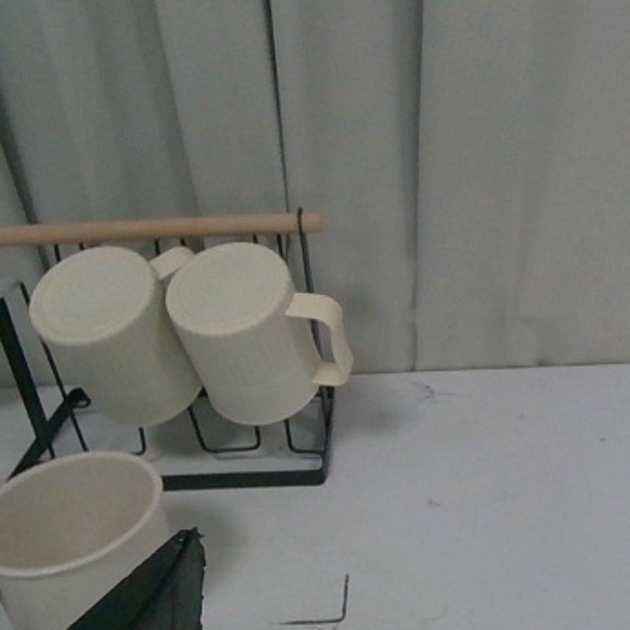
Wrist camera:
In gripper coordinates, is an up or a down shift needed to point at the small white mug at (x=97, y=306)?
down
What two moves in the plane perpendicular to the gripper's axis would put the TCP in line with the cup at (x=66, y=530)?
left 0.208 metres and down 0.218 metres
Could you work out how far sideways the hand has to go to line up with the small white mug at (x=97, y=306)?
left 0.194 metres
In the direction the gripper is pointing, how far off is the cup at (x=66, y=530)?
0.237 metres
